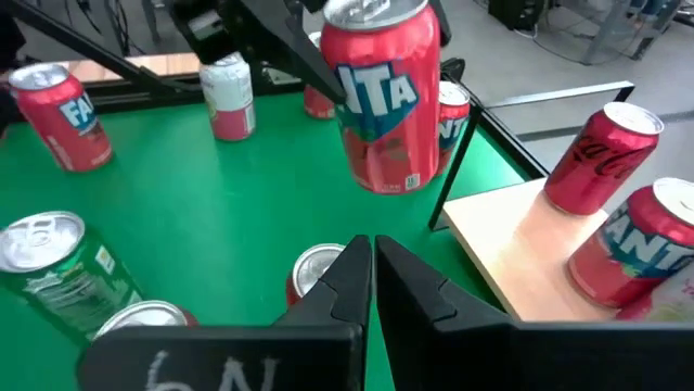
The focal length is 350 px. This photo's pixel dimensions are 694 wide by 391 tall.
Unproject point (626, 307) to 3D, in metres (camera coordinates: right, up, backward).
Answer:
(0.253, -0.102, -0.314)

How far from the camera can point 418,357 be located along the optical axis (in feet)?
0.21

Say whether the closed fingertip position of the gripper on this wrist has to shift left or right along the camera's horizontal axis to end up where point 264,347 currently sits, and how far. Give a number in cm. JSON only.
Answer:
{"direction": "left", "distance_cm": 1.9}

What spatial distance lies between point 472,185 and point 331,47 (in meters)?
0.38

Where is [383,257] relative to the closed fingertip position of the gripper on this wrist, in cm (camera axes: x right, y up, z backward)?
(-0.1, 0.2, 2.0)

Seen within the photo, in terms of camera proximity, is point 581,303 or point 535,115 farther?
point 535,115

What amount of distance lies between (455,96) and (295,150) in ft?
0.77

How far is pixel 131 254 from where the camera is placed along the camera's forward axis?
382mm

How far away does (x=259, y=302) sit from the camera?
0.36m

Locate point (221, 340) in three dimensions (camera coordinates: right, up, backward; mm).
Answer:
(-12, -15, -36)

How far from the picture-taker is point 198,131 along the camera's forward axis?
0.53 metres

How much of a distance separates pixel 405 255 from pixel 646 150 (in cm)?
38.1

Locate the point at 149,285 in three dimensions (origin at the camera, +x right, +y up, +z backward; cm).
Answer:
(-20.1, -9.3, -36.1)

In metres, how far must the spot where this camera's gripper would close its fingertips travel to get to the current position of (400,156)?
0.12

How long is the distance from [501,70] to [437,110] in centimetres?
267.4

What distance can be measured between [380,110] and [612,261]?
265mm

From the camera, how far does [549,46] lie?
286.8 cm

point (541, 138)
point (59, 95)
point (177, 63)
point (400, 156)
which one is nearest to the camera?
point (400, 156)

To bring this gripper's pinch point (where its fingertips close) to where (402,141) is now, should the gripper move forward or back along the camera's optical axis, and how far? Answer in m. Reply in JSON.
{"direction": "forward", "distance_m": 0.100}

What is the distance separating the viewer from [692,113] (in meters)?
2.31

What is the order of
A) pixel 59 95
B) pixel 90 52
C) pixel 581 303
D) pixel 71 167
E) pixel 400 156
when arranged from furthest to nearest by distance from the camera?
pixel 90 52 > pixel 71 167 > pixel 59 95 > pixel 581 303 > pixel 400 156

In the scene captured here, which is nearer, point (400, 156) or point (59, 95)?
point (400, 156)

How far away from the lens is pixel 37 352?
12.16 inches

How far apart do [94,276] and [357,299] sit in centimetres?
27.4

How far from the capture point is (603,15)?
269.3 cm

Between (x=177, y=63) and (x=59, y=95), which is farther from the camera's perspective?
(x=177, y=63)

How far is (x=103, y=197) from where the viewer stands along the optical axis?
0.43 metres
